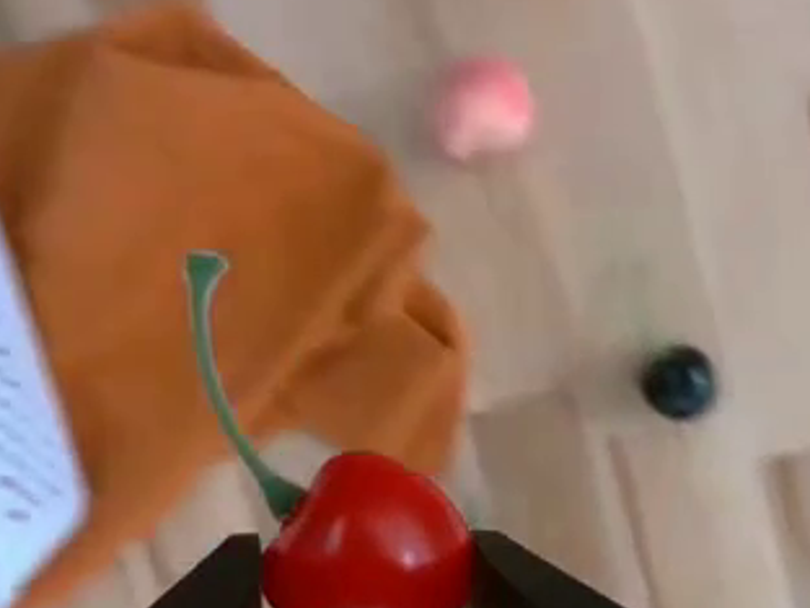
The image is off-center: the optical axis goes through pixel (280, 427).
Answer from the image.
Can you work out the 3D position of the red cherry relative to the camera? Please use x right, y down, z forward and give the numbers in cm.
(0.8, 1.5, 9.9)
Using the camera axes x right, y down, z forward, what are the x, y, z coordinates of the small dark ball in cm?
(12.6, -1.4, 27.4)
